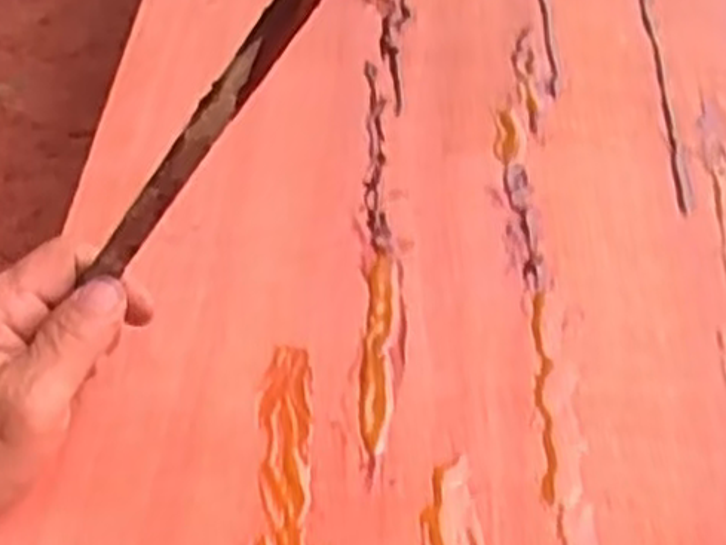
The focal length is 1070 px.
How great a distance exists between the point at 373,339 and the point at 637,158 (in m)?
0.20

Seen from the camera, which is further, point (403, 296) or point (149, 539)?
point (403, 296)

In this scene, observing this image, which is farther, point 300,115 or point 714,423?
point 300,115

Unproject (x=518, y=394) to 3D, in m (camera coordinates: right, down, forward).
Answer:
(0.066, 0.052, 0.462)

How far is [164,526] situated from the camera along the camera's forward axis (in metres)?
0.41

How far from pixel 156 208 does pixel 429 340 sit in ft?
0.51

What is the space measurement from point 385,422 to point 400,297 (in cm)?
7.9

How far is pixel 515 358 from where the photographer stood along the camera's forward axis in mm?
478

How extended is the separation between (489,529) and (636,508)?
6.0 cm

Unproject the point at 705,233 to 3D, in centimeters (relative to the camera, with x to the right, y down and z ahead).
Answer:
(17.1, -1.9, 54.8)

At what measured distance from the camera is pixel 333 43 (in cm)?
63.6

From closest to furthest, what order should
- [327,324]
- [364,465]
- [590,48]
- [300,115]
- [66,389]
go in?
[66,389] < [364,465] < [327,324] < [300,115] < [590,48]

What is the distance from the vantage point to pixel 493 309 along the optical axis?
0.50 meters

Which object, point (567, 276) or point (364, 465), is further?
point (567, 276)

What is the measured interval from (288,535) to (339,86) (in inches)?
11.57

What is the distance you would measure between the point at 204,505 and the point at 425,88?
0.31m

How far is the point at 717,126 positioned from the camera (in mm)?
614

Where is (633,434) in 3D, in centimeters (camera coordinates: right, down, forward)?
(11.2, 6.7, 45.4)

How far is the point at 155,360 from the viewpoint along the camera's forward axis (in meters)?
0.47

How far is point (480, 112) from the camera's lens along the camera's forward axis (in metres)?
0.61

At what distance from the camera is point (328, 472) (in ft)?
1.40

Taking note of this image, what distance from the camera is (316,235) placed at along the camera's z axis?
528mm

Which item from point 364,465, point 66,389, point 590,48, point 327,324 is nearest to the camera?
point 66,389
